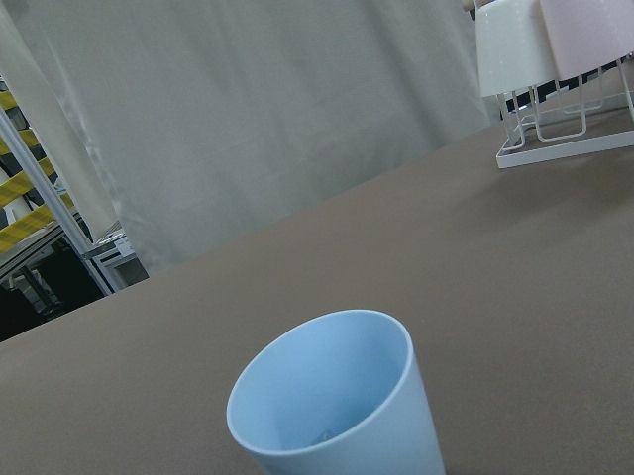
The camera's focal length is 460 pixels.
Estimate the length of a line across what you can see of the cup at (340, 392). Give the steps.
Actual size ~ 7.8 cm
Endpoints: (231, 392), (425, 392)
Size in pixels = 425 - 231 = 194 px
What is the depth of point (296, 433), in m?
0.213
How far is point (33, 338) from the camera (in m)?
0.651
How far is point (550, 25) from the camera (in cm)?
40.6
